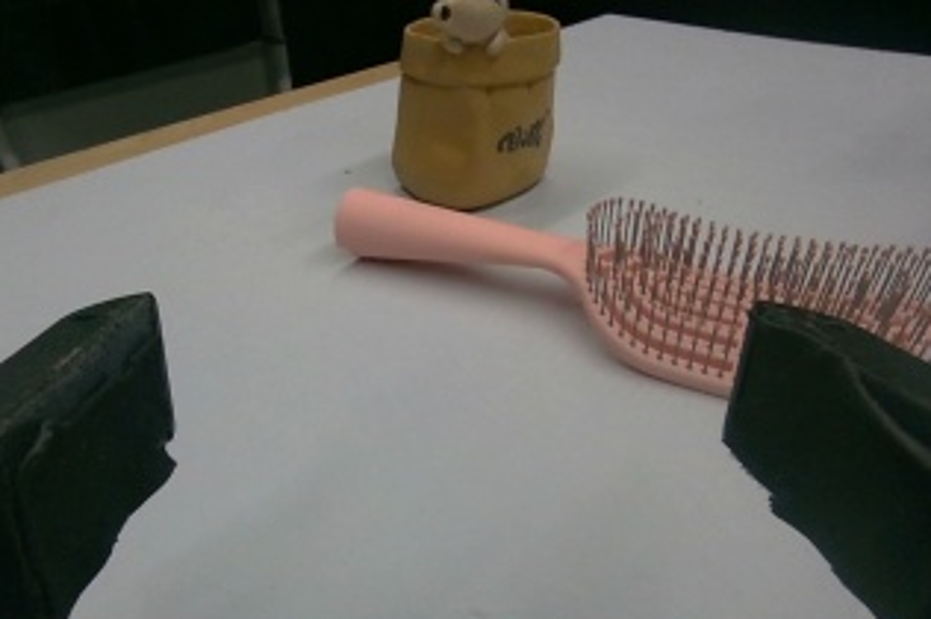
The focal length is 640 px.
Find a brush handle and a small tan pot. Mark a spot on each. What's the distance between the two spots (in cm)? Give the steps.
Brush handle: pixel (387, 228), depth ≈ 27.2 cm
Small tan pot: pixel (475, 125), depth ≈ 29.6 cm
Difference across the image ≈ 6.6 cm
Depth difference = 29.6 - 27.2 = 2.4 cm
Distance = √(difference across the image² + depth difference²) = √(6.6² + 2.4²) = 7.0 cm
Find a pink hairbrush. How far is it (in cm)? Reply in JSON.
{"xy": [670, 272], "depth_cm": 24.6}
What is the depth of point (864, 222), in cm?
30.4
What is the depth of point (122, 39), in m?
1.578
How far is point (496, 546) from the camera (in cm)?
17.0
